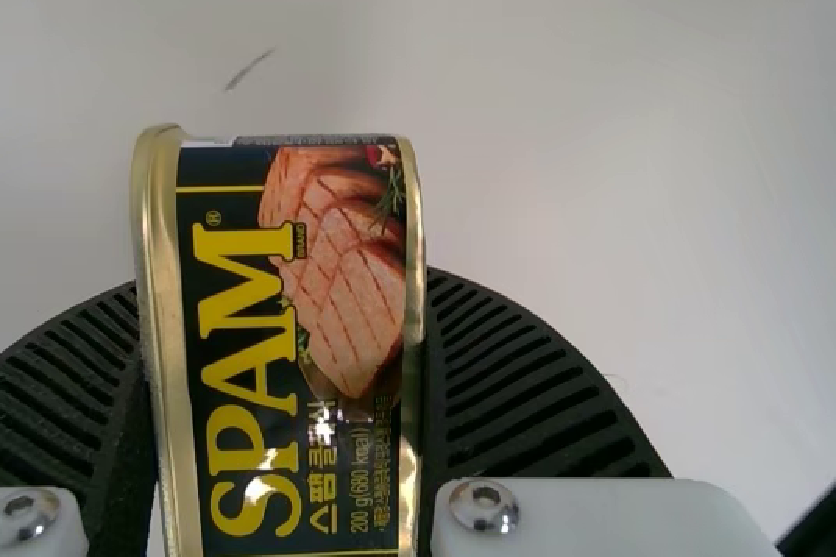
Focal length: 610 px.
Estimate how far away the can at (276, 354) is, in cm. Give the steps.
True size: about 4.6 cm
Opposite edges: (147, 364), (421, 344)
Apparent size = sqrt((421 - 147)^2 + (364 - 344)^2) = 275 px
Depth = focal length * true size / apparent size = 610 * 4.6 / 275 = 10.2 cm
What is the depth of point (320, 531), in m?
0.109
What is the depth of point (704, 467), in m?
0.242
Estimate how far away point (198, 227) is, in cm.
9.8
